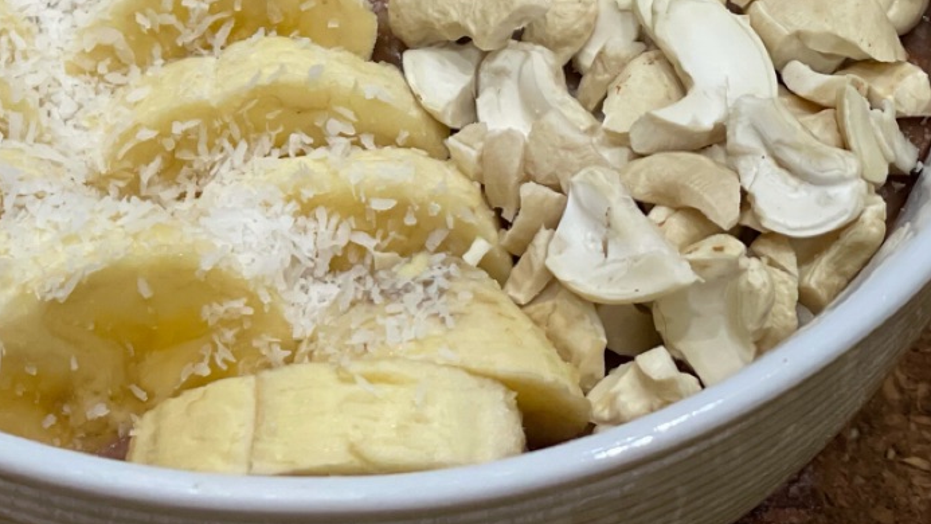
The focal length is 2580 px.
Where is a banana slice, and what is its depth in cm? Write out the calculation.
Position in the image: (333, 422)
Edge pixels: (133, 431), (519, 411)
Size in the image = sqrt((519 - 133)^2 + (431 - 411)^2) = 387 px
Physical size: about 3.2 cm
Distance from the camera = focal length * physical size / size in the image = 2580 * 3.2 / 387 = 21.3 cm
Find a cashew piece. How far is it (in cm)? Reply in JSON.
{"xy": [465, 2], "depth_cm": 25.4}
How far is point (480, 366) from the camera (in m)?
0.22
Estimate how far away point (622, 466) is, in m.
0.20
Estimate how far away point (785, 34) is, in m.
0.25
